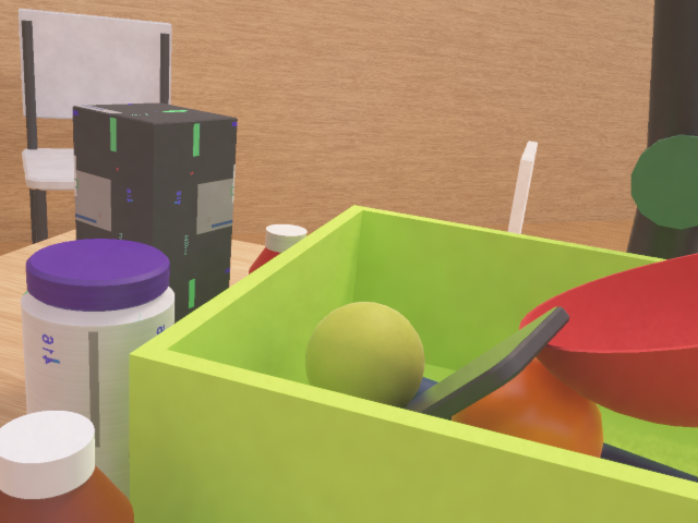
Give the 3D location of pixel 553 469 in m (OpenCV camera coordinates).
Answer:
(0.069, 0.070, 0.230)

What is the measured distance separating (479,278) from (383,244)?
0.257 ft

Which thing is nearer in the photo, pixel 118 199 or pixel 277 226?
pixel 118 199

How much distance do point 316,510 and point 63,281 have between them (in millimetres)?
146

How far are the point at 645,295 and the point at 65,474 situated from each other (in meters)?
0.348

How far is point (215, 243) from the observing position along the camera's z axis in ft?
1.444

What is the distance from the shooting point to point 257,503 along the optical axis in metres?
0.273

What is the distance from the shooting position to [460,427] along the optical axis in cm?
24.4

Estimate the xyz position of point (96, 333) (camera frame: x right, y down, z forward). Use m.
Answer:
(-0.112, 0.032, 0.303)

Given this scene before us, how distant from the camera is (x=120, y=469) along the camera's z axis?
0.330m

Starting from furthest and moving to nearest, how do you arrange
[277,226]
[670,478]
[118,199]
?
1. [277,226]
2. [118,199]
3. [670,478]

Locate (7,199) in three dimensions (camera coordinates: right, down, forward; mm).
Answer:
(-1269, -229, 2541)

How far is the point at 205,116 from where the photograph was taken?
42.0 cm

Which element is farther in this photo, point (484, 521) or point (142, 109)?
point (142, 109)

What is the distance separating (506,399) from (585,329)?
8.4 cm

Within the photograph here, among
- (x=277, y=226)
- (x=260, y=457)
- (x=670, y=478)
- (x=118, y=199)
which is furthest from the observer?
(x=277, y=226)

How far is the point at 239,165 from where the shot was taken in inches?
113.69

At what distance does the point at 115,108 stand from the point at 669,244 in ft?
1.522

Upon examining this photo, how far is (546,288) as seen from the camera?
50.6 cm

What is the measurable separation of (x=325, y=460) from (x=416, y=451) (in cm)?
3.6

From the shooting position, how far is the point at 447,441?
239mm

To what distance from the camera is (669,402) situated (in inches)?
11.25
